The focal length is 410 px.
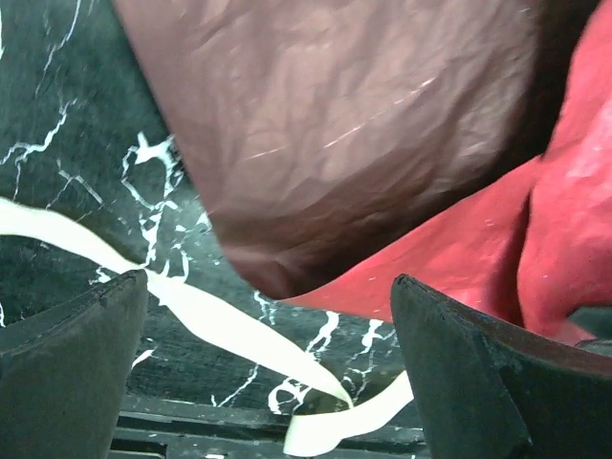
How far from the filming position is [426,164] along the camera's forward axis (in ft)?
0.792

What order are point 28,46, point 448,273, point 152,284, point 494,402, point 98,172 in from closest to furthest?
point 494,402 → point 28,46 → point 98,172 → point 152,284 → point 448,273

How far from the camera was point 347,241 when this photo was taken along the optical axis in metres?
0.246

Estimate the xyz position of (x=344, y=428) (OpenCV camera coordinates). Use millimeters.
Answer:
(27, 139, 288)

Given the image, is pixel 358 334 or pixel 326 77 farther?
pixel 358 334

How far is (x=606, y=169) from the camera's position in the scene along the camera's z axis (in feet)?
0.820

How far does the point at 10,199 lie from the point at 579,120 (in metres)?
0.296

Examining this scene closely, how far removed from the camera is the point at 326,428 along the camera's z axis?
28.6cm

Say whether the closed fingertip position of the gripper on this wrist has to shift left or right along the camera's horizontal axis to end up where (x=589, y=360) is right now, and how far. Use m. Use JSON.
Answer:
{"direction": "right", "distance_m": 0.067}

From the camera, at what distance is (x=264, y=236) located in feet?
0.721

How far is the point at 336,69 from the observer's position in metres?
0.205

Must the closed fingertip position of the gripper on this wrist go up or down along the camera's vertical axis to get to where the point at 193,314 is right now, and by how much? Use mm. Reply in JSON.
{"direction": "down", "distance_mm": 30}

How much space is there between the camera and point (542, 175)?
0.247 m

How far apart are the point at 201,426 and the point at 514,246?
0.786ft

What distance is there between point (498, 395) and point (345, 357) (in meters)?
0.212

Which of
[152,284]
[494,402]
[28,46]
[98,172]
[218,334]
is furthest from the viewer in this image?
[218,334]

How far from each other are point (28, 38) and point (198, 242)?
0.120 m

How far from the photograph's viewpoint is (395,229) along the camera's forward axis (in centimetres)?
25.3

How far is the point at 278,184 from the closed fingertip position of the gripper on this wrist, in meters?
0.072

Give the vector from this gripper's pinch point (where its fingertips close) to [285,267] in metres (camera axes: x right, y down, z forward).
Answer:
(0.002, 0.002, 0.088)

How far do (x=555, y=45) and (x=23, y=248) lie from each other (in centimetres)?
29.7

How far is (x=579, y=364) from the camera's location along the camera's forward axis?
73mm

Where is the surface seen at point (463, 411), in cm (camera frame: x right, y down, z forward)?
(3.6, 4.2, 9.7)

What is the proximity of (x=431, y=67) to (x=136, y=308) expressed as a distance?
0.182 meters

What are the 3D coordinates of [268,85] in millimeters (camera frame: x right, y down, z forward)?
(-17, -65, 185)

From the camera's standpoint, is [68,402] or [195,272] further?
[195,272]

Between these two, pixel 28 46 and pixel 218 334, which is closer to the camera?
pixel 28 46
